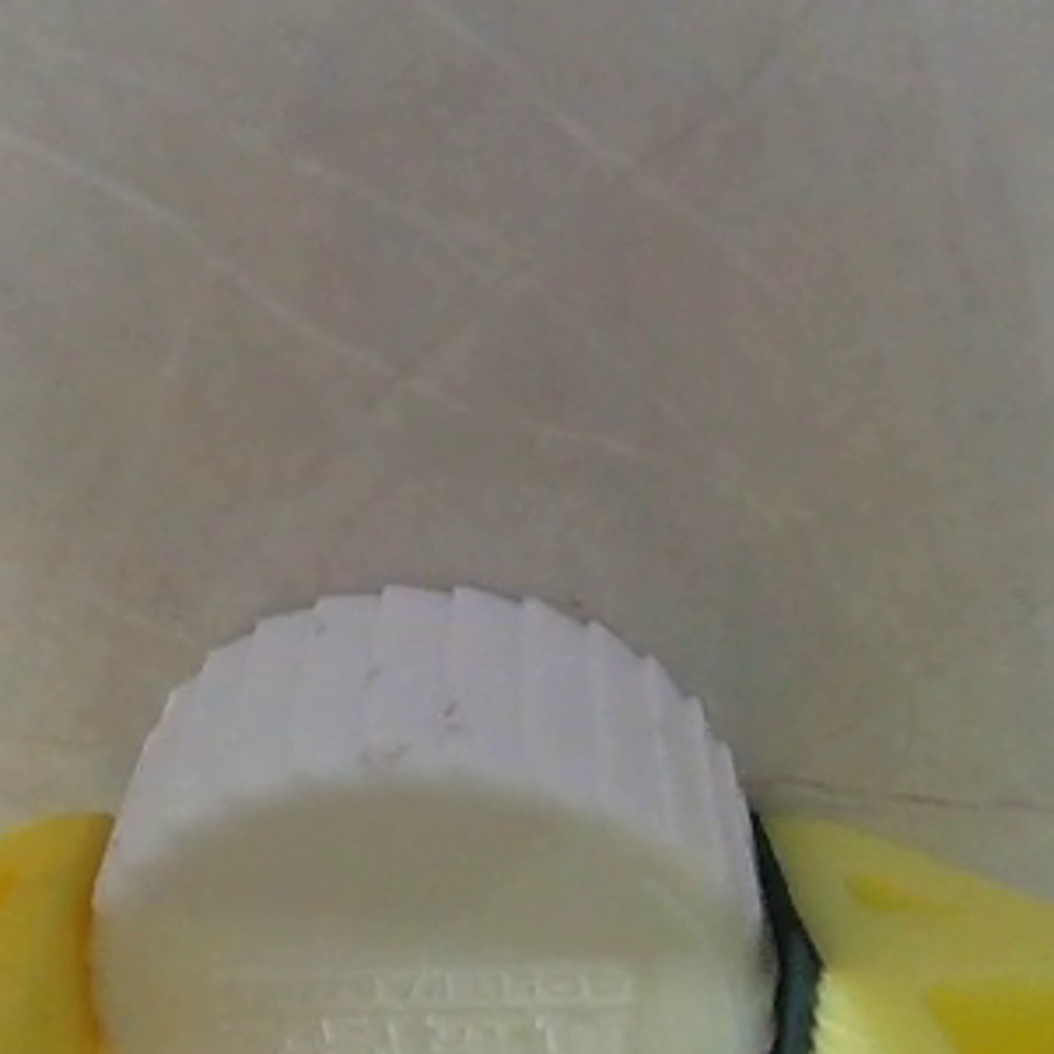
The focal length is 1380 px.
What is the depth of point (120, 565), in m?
0.086
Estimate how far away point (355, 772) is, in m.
0.074
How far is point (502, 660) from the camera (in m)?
0.080
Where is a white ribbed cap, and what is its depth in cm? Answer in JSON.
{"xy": [425, 898], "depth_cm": 7.7}
